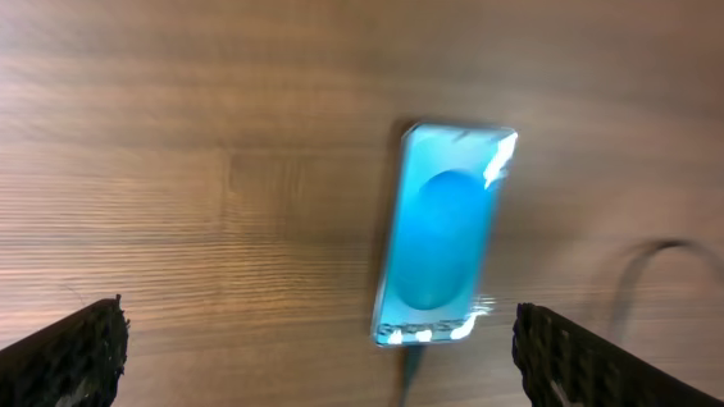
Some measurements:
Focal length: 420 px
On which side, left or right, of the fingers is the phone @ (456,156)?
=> right
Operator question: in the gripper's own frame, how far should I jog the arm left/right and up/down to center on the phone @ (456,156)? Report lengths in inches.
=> right: 3.1 / down: 1.0
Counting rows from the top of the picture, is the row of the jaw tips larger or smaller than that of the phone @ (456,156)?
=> larger
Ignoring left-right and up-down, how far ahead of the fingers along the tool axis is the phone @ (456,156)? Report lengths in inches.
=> 6.3
